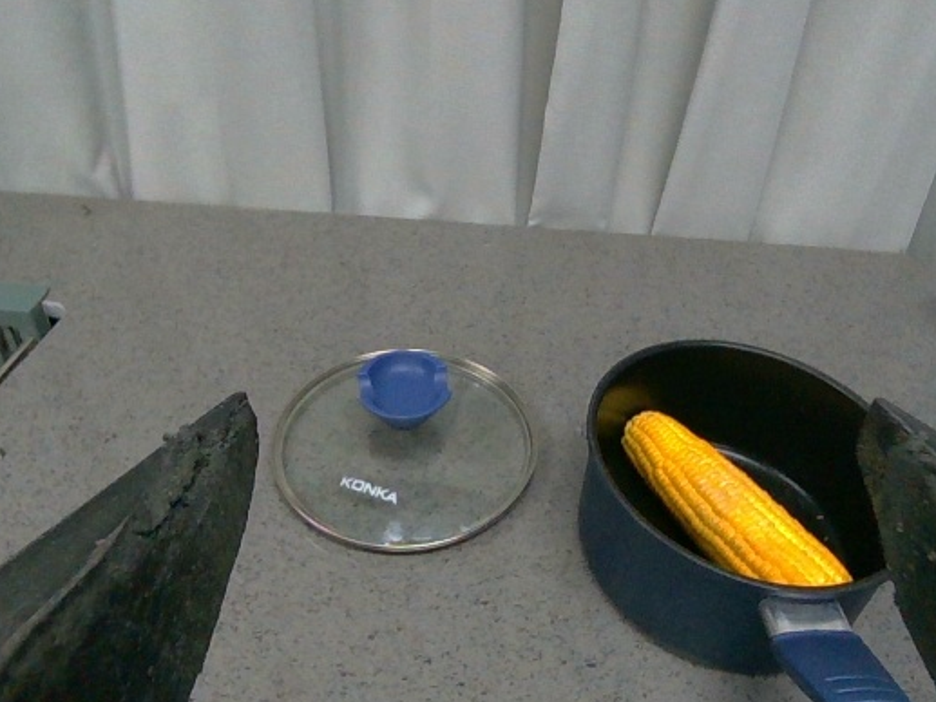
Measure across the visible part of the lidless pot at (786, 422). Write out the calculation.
Real size ≈ 18.1 cm
Edges: (704, 341), (754, 674)
Size in pixels = √((754 - 704)² + (674 - 341)²) = 337 px
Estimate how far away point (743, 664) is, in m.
0.351
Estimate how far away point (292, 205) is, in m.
0.728
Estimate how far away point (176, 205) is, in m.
0.723
